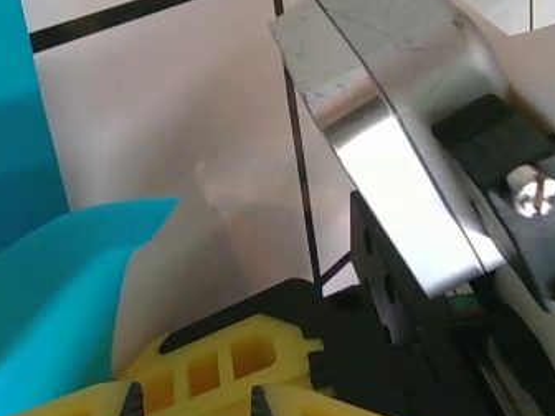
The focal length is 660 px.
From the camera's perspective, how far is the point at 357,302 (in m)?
0.14

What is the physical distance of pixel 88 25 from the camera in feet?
0.42

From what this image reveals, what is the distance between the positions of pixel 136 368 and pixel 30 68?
72 mm

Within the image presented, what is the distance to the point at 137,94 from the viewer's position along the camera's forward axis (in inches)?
5.62

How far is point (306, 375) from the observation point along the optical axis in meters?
0.13

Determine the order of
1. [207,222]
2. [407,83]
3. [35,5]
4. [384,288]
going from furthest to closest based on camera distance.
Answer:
[207,222] > [384,288] > [35,5] > [407,83]

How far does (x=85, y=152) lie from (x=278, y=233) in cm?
7.5

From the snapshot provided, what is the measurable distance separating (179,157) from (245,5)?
0.04m

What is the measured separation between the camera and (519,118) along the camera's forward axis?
8.2cm

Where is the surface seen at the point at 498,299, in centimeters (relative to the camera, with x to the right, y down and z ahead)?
(4.3, 1.8, 13.7)

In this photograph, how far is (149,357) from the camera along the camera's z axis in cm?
15.2

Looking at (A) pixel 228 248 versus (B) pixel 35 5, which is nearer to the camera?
(B) pixel 35 5

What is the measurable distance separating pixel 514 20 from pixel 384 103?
0.882ft

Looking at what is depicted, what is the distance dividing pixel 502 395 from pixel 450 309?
18 millimetres

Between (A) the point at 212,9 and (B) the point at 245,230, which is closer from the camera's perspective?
(A) the point at 212,9

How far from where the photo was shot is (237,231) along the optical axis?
17.9 centimetres

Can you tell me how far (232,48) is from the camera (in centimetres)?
16.5

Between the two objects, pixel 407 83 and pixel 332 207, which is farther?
pixel 332 207

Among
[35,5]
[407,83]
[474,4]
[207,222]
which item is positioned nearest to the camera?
[407,83]

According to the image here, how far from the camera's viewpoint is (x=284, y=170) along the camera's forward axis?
19.2cm

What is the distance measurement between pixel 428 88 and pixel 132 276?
92 millimetres

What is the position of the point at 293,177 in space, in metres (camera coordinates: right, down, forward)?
(0.004, -0.009, 0.196)

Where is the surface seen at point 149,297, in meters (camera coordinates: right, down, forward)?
(-0.031, 0.022, 0.156)
